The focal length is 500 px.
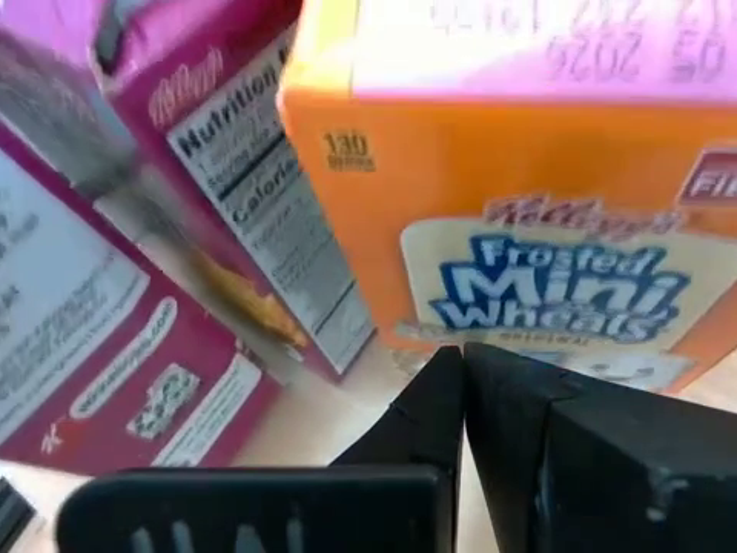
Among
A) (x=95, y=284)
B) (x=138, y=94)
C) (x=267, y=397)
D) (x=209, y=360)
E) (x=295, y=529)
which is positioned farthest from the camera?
(x=267, y=397)

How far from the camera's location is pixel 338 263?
0.13m

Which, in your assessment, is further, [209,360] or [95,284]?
[209,360]

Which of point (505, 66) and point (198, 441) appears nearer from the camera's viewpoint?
point (505, 66)

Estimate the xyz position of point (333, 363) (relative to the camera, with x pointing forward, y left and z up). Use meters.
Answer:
(0.152, 0.010, -0.026)

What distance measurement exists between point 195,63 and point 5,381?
59 millimetres

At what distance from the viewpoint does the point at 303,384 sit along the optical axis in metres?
0.17

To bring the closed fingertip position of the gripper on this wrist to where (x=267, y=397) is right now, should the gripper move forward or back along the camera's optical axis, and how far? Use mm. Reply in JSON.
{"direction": "forward", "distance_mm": 48}

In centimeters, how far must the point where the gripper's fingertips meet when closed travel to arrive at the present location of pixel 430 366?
2.1

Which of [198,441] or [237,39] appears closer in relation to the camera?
[237,39]

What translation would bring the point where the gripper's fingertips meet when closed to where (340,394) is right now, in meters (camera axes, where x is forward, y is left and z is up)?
(0.055, 0.029, -0.018)

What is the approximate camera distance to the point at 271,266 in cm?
10.5

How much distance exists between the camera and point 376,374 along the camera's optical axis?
16.5 cm

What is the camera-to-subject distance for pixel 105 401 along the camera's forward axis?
0.337ft

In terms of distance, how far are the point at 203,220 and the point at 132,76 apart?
0.03 m

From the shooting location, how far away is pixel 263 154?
90mm

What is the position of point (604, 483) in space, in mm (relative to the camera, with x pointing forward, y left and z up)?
(39, -20, -17)

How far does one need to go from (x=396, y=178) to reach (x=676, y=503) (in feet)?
0.14

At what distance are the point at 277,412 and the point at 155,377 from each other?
5.9 centimetres

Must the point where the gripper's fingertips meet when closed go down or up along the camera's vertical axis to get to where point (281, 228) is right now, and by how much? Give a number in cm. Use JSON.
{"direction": "up", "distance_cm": 3.0}

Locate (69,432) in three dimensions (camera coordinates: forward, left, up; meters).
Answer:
(0.099, 0.057, -0.030)

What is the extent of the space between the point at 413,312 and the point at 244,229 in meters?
0.04

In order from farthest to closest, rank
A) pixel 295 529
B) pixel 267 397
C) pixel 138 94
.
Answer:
1. pixel 267 397
2. pixel 138 94
3. pixel 295 529

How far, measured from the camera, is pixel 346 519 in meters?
0.04

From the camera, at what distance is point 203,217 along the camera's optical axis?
0.09m

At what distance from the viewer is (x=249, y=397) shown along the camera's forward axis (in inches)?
5.77
